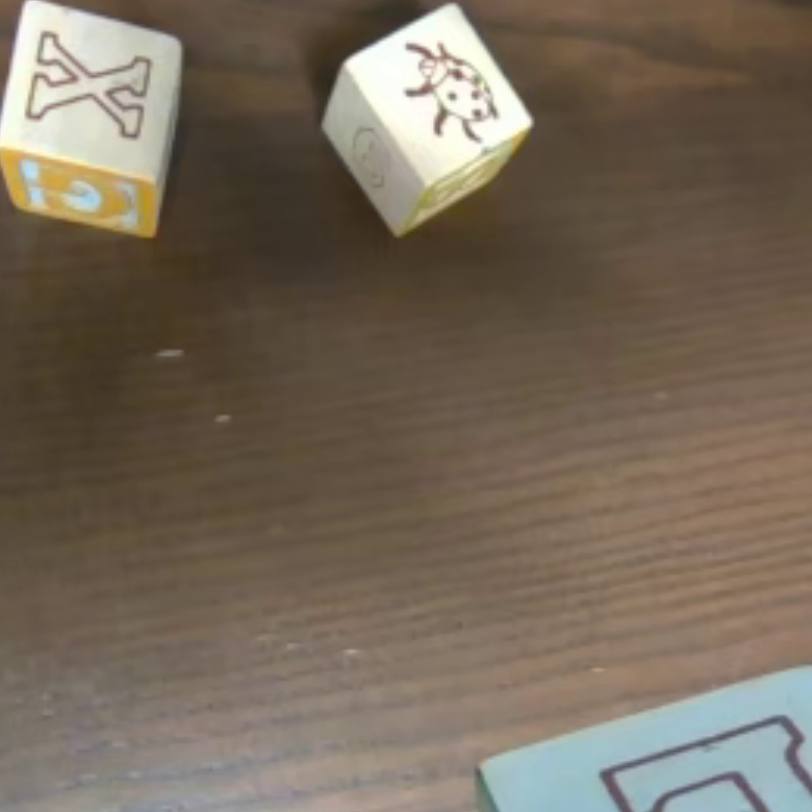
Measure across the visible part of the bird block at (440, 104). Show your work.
Real size ≈ 3.8 cm
Edge pixels: (348, 167), (498, 66)
Size in the image = sqrt((498 - 348)^2 + (167 - 66)^2) = 181 px
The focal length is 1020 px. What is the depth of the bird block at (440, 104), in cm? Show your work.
Depth = focal length * real size / size in the image = 1020 * 3.8 / 181 = 21.4 cm
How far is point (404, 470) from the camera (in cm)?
23.0
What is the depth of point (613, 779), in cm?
7.8
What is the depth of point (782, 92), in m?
0.264
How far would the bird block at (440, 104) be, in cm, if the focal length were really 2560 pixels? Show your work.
Depth = focal length * real size / size in the image = 2560 * 3.8 / 181 = 53.7 cm
